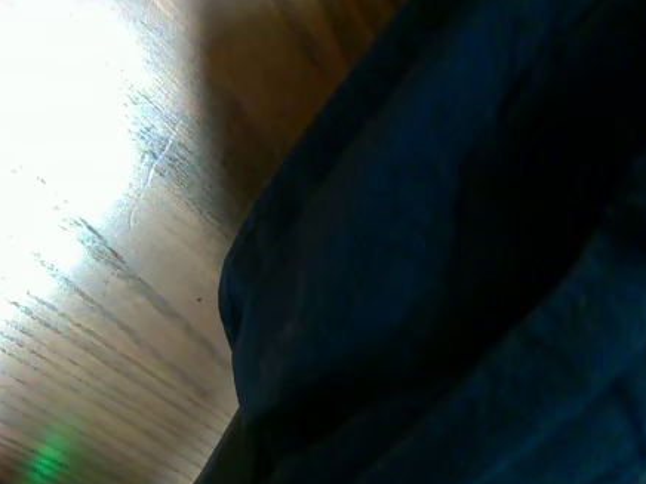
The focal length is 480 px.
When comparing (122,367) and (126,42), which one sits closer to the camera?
(126,42)

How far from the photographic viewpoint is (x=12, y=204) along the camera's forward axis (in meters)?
0.12

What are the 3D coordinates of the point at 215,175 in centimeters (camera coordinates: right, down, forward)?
(-2.8, -1.7, 12.3)

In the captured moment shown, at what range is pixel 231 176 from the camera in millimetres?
124

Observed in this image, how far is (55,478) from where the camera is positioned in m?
0.17

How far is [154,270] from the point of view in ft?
0.44

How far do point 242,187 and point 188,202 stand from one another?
15 mm

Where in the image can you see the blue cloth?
(520, 242)

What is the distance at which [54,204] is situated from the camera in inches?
4.63

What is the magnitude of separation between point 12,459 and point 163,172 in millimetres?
122

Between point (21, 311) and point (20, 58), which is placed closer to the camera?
point (20, 58)

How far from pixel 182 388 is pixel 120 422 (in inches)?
1.03

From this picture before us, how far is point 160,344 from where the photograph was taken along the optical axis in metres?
0.15

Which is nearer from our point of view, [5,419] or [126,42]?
[126,42]

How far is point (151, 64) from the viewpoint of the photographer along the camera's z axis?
106 millimetres

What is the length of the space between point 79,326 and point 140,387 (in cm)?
3.1

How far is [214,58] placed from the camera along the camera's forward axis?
0.11m

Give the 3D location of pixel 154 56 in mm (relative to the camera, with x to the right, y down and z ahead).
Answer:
(-38, -42, 106)
